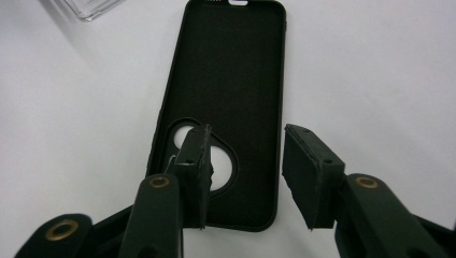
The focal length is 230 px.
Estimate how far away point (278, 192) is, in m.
0.143
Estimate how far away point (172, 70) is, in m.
0.171
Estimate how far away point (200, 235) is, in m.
0.139
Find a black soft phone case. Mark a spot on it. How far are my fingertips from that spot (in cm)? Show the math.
Where the fingertips would meet: pixel (246, 142), depth ≈ 11.2 cm
Black soft phone case: pixel (224, 94), depth ≈ 16.7 cm
Forward = object depth − fingertip depth = 16.7 − 11.2 = 5.5 cm
Right of the fingertips ≈ -1.1 cm
Down from the fingertips ≈ -3.1 cm
Total distance = √(forward² + right² + down²) = √(5.5² + (-1.1)² + (-3.1)²) = 6.4 cm
